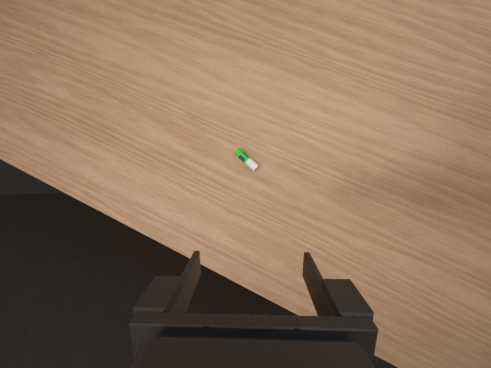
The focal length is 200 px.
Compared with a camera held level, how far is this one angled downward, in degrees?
83 deg
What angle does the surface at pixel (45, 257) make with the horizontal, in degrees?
90 deg
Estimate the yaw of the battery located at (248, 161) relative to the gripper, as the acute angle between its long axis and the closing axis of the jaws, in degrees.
42 deg
